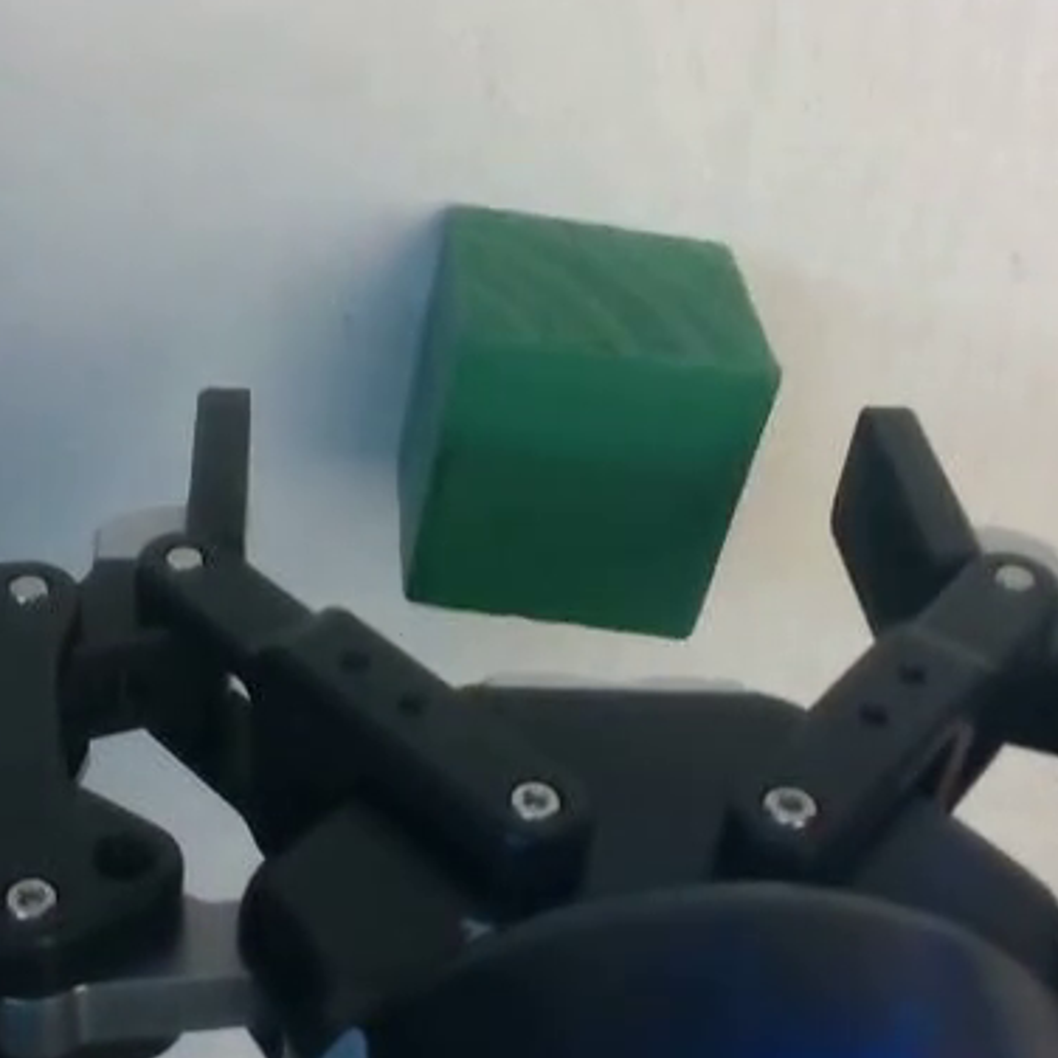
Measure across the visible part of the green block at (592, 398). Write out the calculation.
Actual size: about 6.7 cm
Edges: (559, 617), (618, 227)
Apparent size = sqrt((618 - 559)^2 + (617 - 227)^2) = 394 px
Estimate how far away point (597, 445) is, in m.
0.261
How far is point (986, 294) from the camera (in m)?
0.297
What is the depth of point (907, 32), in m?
0.272
